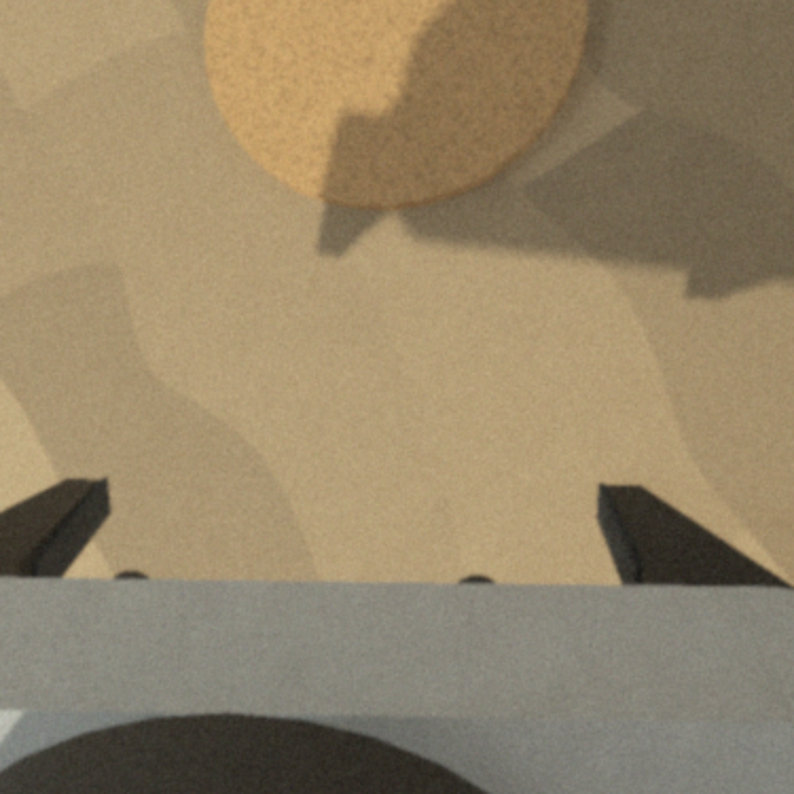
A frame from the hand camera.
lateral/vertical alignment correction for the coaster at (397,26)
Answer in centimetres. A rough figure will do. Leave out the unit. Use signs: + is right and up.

(0, 8)

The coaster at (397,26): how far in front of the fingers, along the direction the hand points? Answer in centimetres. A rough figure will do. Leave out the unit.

10

